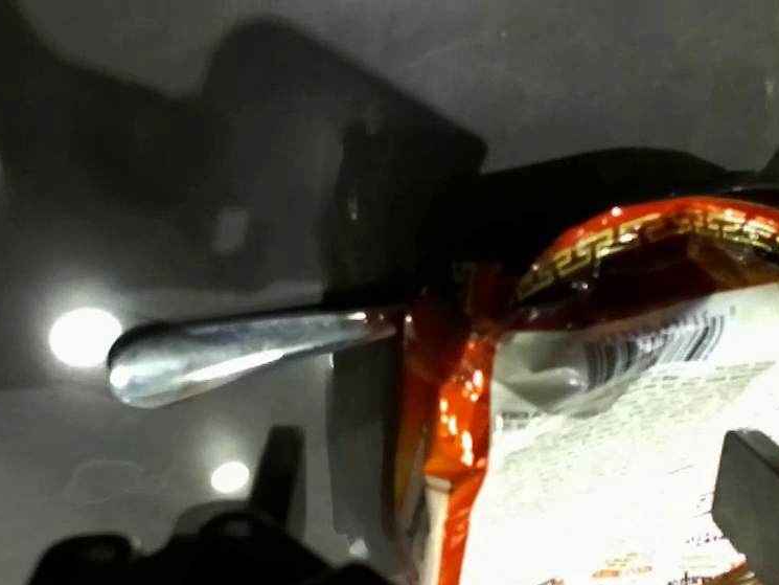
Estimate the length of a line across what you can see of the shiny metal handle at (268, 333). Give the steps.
Real span ≈ 6.0 cm
Opposite edges: (106, 378), (361, 308)
Span in the image = sqrt((361 - 106)^2 + (378 - 308)^2) = 264 px
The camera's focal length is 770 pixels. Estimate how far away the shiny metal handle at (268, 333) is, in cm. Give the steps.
Distance = focal length * real span / span in the image = 770 * 6.0 / 264 = 17.5 cm
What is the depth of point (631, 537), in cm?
22.5
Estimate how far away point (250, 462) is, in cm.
21.1
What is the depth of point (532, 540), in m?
0.209
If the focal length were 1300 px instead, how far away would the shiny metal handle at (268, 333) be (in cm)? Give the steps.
Distance = focal length * real span / span in the image = 1300 * 6.0 / 264 = 29.5 cm
